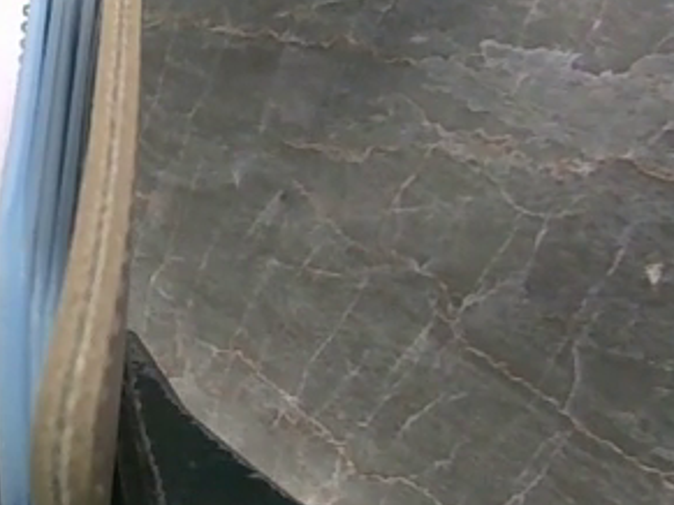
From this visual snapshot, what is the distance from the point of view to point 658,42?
0.223 meters

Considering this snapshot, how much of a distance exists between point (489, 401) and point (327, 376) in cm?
3.4

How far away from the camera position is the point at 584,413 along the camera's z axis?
8.24 inches

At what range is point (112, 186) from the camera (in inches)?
3.22

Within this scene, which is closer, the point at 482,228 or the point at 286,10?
the point at 482,228

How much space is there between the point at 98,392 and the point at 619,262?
0.155 meters

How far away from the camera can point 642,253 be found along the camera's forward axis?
0.214 metres

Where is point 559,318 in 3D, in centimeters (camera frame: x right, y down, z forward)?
(4.2, 1.3, 21.5)

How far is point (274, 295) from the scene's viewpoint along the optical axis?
0.235 metres

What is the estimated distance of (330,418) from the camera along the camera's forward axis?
8.81 inches

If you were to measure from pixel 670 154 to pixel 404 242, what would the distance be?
53mm

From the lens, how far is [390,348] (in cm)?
22.4

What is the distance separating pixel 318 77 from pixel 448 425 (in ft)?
0.284

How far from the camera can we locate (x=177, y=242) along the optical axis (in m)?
0.246

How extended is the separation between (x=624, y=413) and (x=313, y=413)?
6.1cm

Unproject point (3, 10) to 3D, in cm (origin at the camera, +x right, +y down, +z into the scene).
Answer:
(-3.8, -2.8, 11.1)

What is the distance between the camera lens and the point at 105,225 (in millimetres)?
80

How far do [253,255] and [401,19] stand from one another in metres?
0.065

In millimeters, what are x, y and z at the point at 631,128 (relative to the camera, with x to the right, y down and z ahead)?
(56, -25, 220)

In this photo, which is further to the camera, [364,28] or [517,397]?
[364,28]
